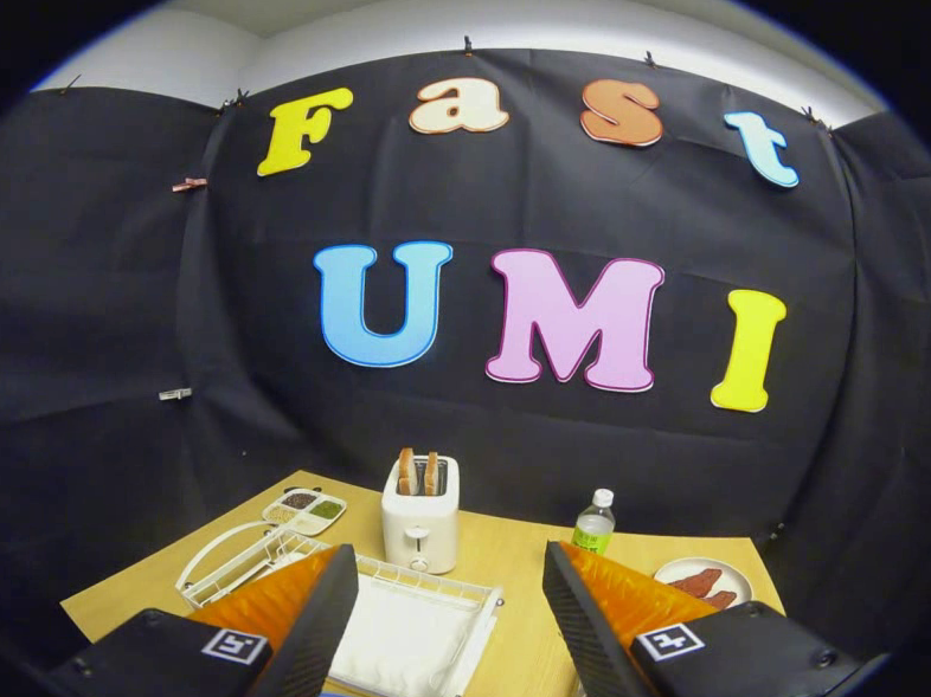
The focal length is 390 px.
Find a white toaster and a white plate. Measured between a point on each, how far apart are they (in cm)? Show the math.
White toaster: pixel (417, 515), depth ≈ 53.0 cm
White plate: pixel (680, 568), depth ≈ 52.9 cm
Offset in the image plane ≈ 46.8 cm
Depth offset = 53.0 - 52.9 = 0.1 cm
Straight-line distance = sqrt(offset in the image plane^2 + depth offset^2) = sqrt(46.8^2 + 0.1^2) = 46.8 cm
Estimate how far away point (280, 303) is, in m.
0.847
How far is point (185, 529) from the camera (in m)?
0.840
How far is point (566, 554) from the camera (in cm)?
12.8
